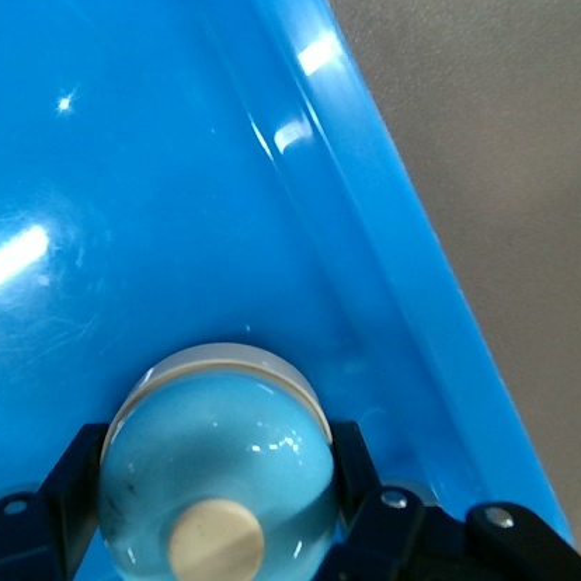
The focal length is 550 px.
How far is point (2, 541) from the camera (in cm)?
10.0
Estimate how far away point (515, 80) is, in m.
0.15
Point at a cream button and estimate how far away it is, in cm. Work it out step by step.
Location: (216, 543)
Opposite edges: (170, 540), (263, 540)
Size in pixels = 263 - 170 = 93 px
Actual size ≈ 2.0 cm
Depth = focal length · actual size / size in pixels = 550 · 2.0 / 93 = 11.8 cm
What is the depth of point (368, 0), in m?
0.15
